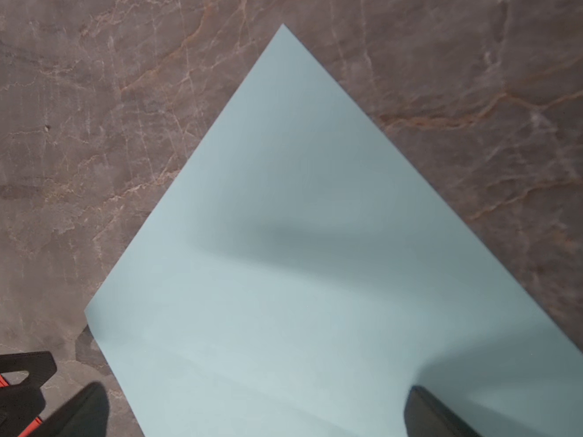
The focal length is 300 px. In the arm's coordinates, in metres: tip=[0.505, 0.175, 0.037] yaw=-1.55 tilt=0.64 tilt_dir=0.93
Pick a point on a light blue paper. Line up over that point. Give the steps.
Light blue paper: at (301, 288)
Spot straight below the gripper: (288, 365)
Error right in the picture ≈ 0.005 m
Error up in the picture ≈ 0.030 m
Picture right, in the arm's axes = (cos(yaw), sin(yaw)) = (cos(-1.55), sin(-1.55)) = (0.021, -1.000)
Picture up, in the arm's axes = (-sin(yaw), cos(yaw)) = (1.000, 0.021)
Move = error right × picture right + error up × picture up = 0.005 × (0.021, -1.000) + 0.030 × (1.000, 0.021) = (0.030, -0.004) m
New position = tip + move = (0.505, 0.175) + (0.030, -0.004) = (0.535, 0.171) m
Distance to move = √(0.030² + (-0.004)²) = 0.030 m
Lined up before the move (within 0.02 m)? 0.030 ≥ 0.02, so no
